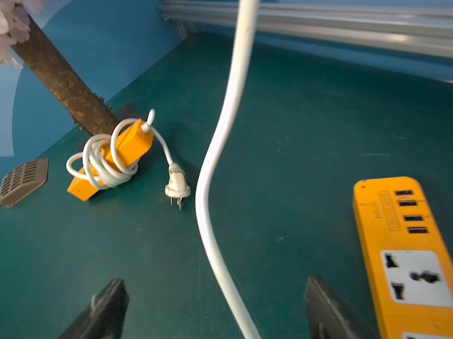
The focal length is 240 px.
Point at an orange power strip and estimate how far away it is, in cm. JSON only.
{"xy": [427, 323], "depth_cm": 15.7}
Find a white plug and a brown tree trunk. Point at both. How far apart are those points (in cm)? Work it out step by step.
White plug: at (178, 189), depth ≈ 32.1 cm
Brown tree trunk: at (39, 53), depth ≈ 38.2 cm
Difference in the image plane ≈ 30.0 cm
Depth difference = 38.2 - 32.1 = 6.1 cm
Total distance = √(difference in the image plane² + depth difference²) = √(30.0² + 6.1²) = 30.6 cm
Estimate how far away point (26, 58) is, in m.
0.38
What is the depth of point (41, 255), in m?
0.39
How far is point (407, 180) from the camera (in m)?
0.21
